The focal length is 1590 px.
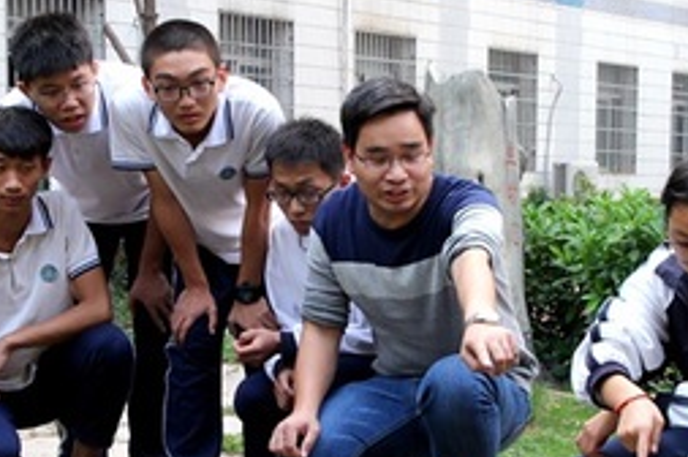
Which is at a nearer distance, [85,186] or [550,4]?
[85,186]

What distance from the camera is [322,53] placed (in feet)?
55.8

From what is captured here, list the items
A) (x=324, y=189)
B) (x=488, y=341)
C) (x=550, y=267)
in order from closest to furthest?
(x=488, y=341) < (x=324, y=189) < (x=550, y=267)

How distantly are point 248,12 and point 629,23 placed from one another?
763cm

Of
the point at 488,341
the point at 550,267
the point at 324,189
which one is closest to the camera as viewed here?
the point at 488,341

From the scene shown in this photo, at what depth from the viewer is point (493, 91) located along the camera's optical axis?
26.0ft

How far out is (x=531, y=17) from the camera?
2013 centimetres

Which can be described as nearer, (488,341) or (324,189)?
(488,341)

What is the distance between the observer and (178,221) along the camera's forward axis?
445 centimetres

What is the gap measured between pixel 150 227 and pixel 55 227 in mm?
304

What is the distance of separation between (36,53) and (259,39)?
39.8 feet

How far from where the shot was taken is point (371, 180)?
3572mm

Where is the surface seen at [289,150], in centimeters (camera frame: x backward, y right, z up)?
(-404, -14, 20)

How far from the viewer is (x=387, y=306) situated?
3.77 m

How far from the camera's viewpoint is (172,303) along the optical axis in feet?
15.3

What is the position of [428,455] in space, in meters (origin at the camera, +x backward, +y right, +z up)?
(-3.76, 0.20, -0.54)

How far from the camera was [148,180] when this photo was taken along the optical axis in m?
4.48

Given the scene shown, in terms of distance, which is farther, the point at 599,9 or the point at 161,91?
the point at 599,9

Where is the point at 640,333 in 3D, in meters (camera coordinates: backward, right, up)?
(-3.30, 0.62, -0.22)

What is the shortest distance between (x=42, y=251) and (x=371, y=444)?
125 cm

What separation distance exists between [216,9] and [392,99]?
12.4 metres

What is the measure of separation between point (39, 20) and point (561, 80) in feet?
54.6

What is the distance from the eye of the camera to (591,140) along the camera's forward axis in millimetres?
20926
